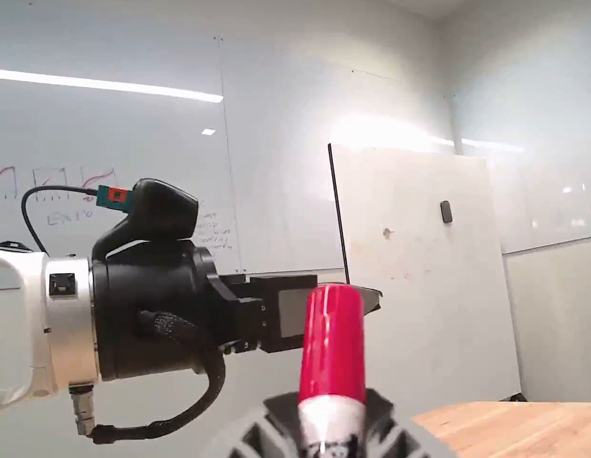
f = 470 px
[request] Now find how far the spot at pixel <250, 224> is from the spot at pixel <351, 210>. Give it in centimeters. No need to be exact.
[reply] 49 cm
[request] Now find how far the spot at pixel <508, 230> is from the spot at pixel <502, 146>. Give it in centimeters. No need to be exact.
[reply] 56 cm
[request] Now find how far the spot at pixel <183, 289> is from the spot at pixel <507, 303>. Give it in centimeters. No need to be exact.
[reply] 286 cm
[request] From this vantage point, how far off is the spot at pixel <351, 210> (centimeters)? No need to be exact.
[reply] 226 cm
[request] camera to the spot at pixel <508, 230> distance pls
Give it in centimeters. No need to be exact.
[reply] 291 cm
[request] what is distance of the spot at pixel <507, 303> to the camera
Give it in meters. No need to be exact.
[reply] 2.74 m
